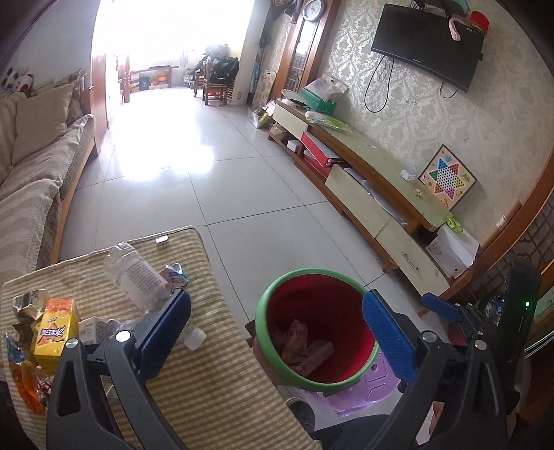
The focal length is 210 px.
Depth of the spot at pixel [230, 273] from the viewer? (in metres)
It's roughly 0.856 m from the lens.

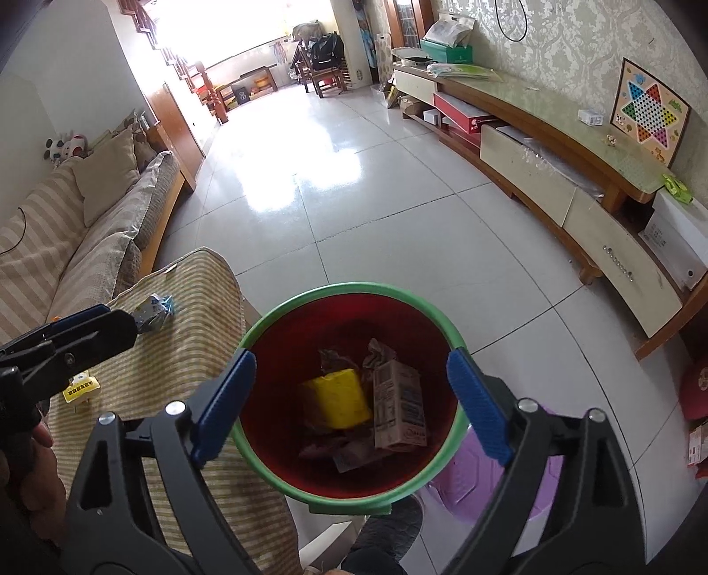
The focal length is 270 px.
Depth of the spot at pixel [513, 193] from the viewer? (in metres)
It's roughly 0.886 m from the lens.

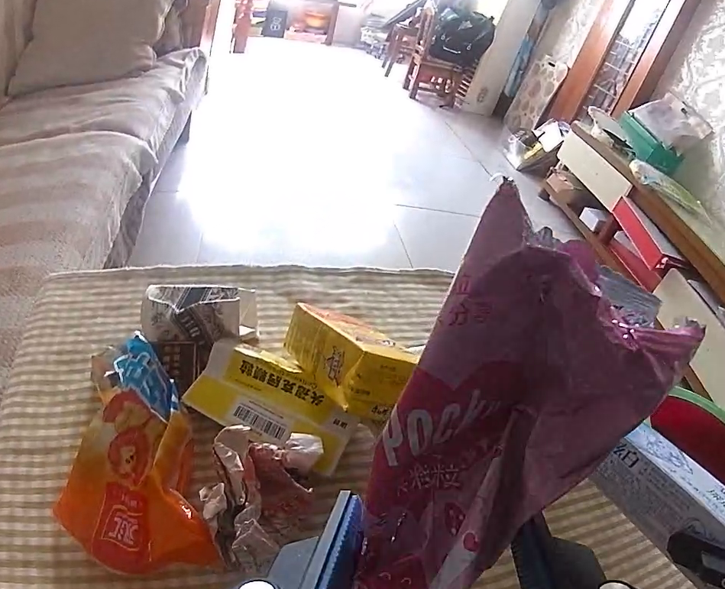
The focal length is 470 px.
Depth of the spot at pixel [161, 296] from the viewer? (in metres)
It's roughly 0.336 m from the lens.

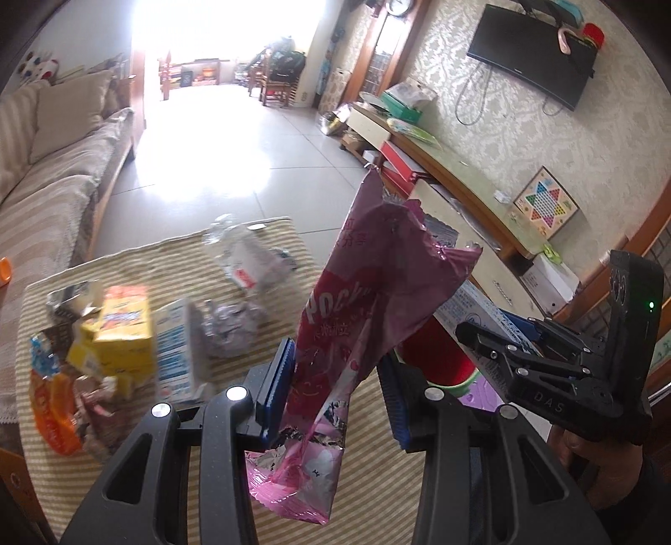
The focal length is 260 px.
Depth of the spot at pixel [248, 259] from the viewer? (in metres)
It's roughly 0.265 m from the lens.

